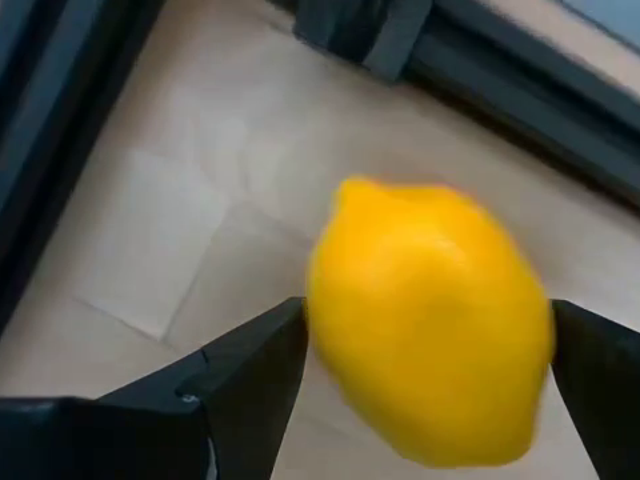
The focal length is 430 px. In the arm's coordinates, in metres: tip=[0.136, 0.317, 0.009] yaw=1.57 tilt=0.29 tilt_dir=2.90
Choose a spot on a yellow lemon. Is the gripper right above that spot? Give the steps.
Yellow lemon: pixel (431, 331)
Spot straight below the gripper: (414, 319)
Gap right in the picture ≈ 0.000 m
Gap up in the picture ≈ 0.003 m
Picture right, in the arm's axes = (cos(yaw), sin(yaw)) = (cos(1.57), sin(1.57)) = (0.001, 1.000)
Picture up, in the arm's axes = (-sin(yaw), cos(yaw)) = (-1.000, 0.001)
Move = gap right × picture right + gap up × picture up = 0.000 × (0.001, 1.000) + 0.003 × (-1.000, 0.001) = (-0.003, 0.000) m
Goal = tip + move = (0.136, 0.317) + (-0.003, 0.000) = (0.133, 0.317) m
Distance to move = √((-0.003)² + 0.000²) = 0.003 m
Lined up (within 0.02 m)? 0.003 < 0.02, so yes
